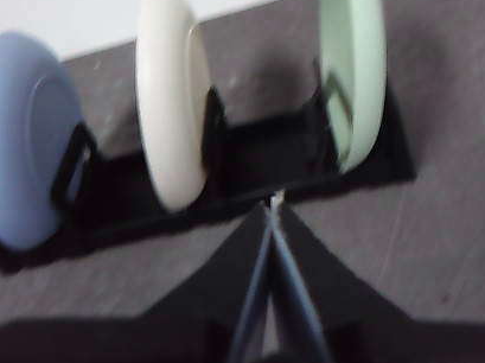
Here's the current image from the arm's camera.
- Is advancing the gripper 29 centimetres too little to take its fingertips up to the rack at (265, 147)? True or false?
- True.
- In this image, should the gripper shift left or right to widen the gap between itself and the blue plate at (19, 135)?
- Right.
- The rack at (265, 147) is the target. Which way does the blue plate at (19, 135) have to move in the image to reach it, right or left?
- Right.
